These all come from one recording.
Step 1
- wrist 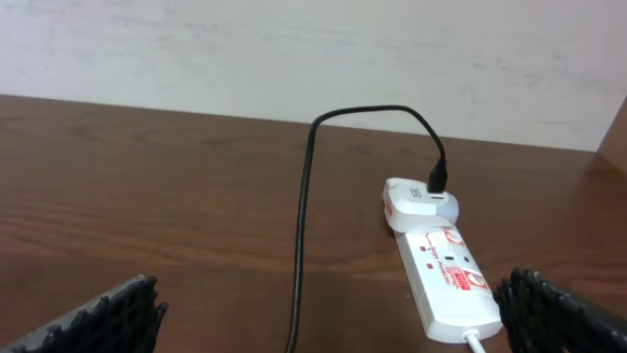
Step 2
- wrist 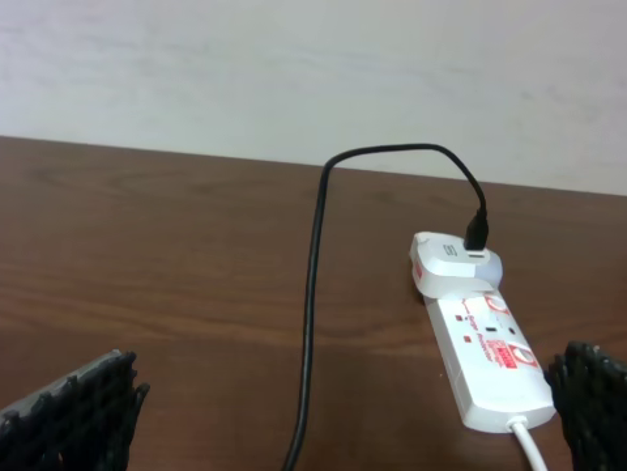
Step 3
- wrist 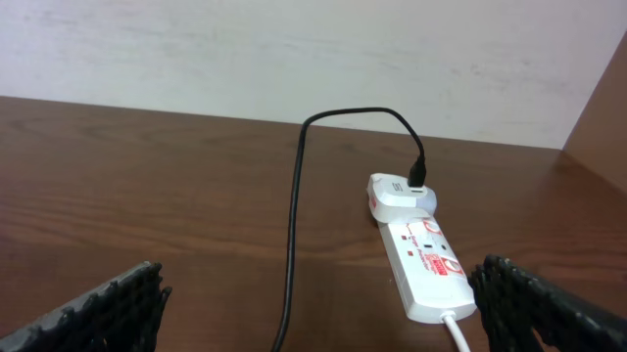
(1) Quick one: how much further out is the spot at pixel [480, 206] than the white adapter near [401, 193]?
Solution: about 3.7 inches
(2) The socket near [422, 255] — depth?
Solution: about 12.1 inches
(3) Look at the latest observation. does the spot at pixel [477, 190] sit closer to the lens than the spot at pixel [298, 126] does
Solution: yes
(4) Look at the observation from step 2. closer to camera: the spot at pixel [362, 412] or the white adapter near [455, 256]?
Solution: the spot at pixel [362, 412]
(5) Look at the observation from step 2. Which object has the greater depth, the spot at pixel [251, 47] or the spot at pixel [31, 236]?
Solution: the spot at pixel [251, 47]
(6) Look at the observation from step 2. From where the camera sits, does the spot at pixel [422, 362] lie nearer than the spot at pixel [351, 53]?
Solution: yes
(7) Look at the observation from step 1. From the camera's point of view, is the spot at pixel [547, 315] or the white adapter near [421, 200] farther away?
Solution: the white adapter near [421, 200]
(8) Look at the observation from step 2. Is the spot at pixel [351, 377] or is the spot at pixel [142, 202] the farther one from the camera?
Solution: the spot at pixel [142, 202]
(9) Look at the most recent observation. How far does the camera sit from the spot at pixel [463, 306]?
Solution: about 10.5 inches
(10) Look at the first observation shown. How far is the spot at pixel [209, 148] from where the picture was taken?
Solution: about 19.8 inches
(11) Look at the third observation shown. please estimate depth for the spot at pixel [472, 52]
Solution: about 21.8 inches
